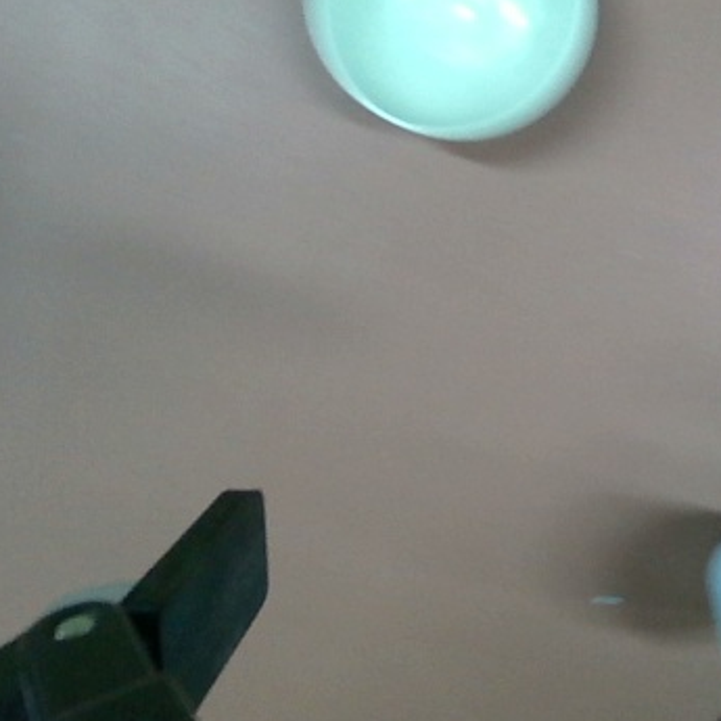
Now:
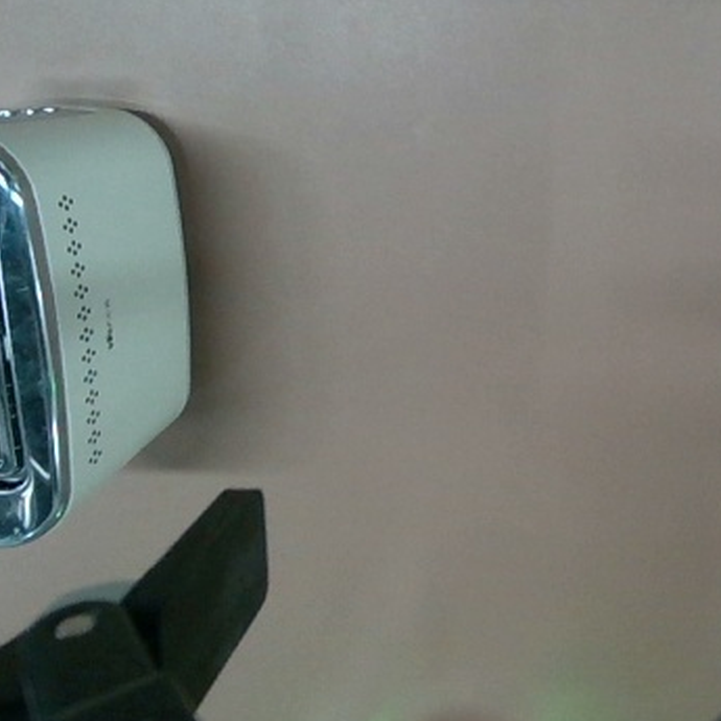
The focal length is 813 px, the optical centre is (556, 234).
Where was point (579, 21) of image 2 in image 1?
[90, 62]
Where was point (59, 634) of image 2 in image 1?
on the gripper
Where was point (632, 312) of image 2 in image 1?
[58, 452]
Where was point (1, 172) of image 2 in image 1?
out of view
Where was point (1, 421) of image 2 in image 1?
out of view
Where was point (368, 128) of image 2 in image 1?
out of view
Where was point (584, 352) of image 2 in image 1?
out of view
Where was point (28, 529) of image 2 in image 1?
out of view
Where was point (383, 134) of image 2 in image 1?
out of view
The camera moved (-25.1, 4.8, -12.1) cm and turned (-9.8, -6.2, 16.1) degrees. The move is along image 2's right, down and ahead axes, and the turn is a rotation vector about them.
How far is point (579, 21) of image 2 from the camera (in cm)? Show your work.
In image 1: (90, 62)
Lens distortion: small
Without the rotation = (90, 62) rotated by (9.8, 6.2, -16.1) degrees = (138, 51)
Disparity in x = 138 - 579 = -441 px
Pixels from centre = 138 - 556 = -418 px
Depth = (focal length * move right - pixels from centre * move ahead) / disparity = (813 * (-25.1) - (-418) * (-12.1)) / (-441) = (-20406.3 - 5057.8) / (-441) = -25464.1 / (-441) = 57.7 cm
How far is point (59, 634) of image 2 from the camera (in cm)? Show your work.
In image 1: it moves with the camera, so can't triangulate
Estimated depth ≈ 10.2 cm
